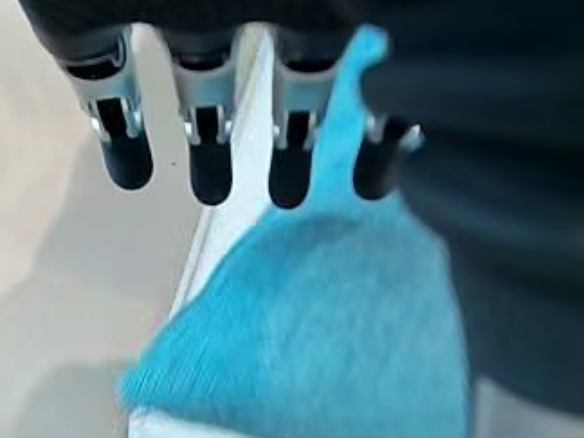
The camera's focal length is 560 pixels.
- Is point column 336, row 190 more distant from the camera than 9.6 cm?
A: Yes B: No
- A
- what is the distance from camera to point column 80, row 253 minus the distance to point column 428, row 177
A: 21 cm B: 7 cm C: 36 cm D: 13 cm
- A
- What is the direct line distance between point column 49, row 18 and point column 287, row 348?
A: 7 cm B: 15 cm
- B
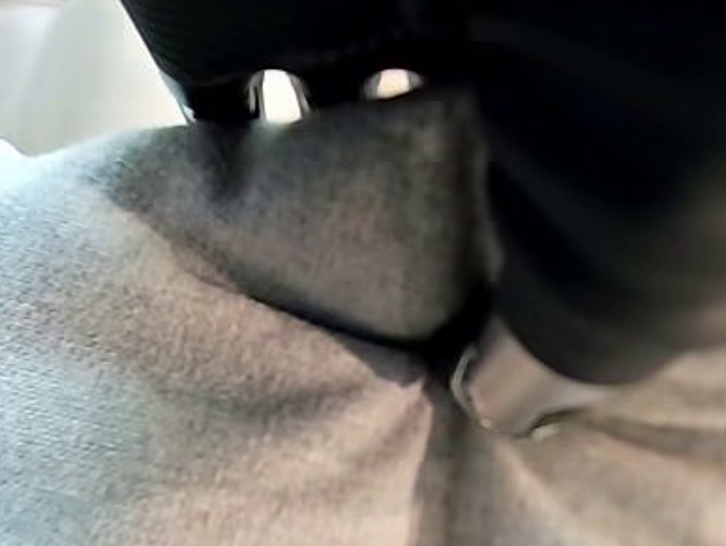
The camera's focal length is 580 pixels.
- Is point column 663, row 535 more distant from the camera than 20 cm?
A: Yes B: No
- B
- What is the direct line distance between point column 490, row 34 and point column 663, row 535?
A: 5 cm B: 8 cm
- B
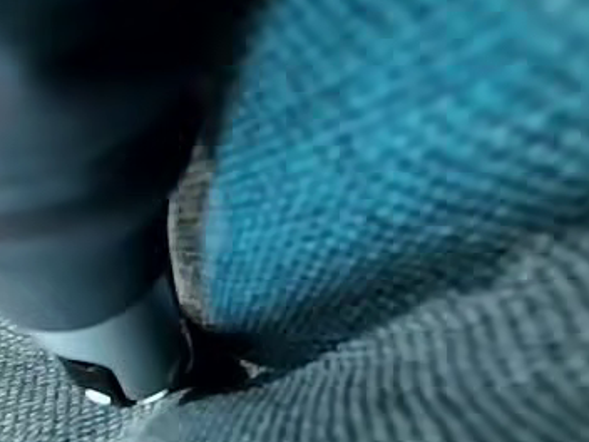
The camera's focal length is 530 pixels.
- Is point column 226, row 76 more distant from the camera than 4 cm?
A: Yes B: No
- A
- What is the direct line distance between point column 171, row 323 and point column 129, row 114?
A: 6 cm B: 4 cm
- B
